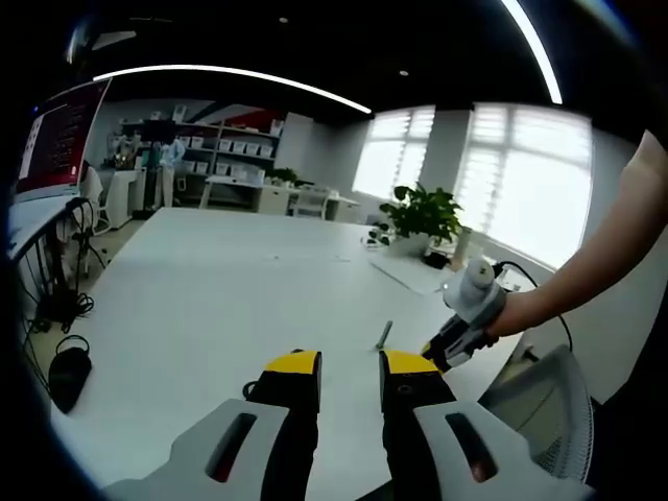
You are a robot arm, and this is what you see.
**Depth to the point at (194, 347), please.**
24.3cm

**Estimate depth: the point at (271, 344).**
30.6cm

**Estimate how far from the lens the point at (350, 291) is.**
54.7cm

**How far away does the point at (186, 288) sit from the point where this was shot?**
35.7cm

